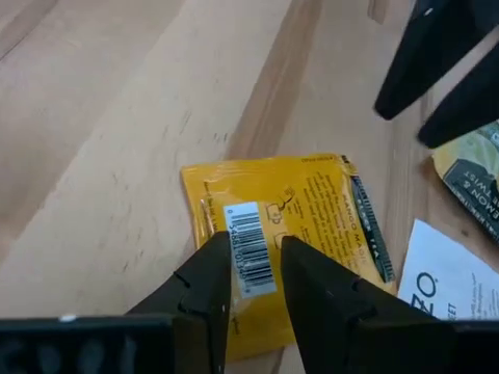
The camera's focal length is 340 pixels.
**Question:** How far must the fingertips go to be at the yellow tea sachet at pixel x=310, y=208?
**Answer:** 1.1 in

